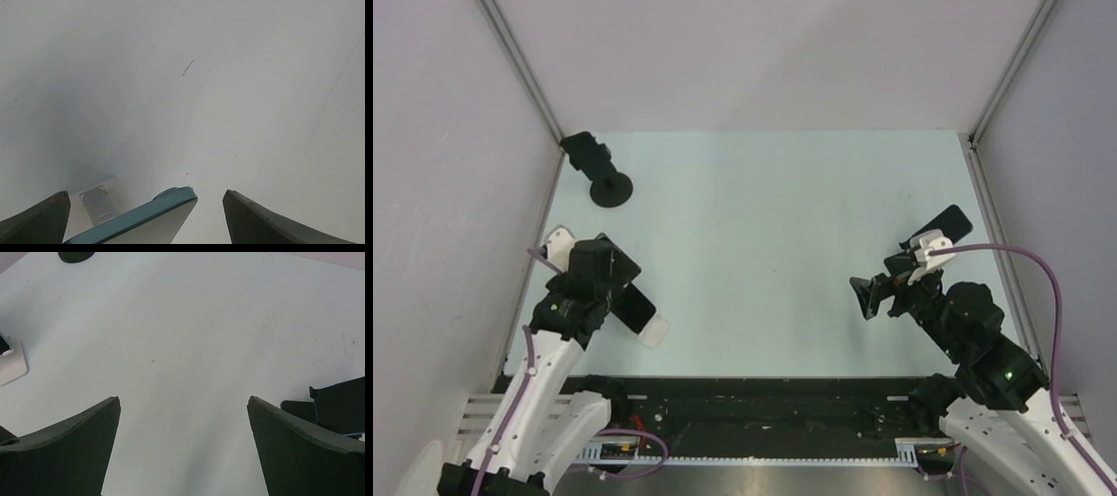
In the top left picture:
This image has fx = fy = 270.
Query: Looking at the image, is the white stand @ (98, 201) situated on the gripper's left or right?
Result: Left.
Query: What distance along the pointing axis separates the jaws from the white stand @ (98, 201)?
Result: Approx. 0.057 m.
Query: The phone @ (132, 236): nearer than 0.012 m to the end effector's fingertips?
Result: No.
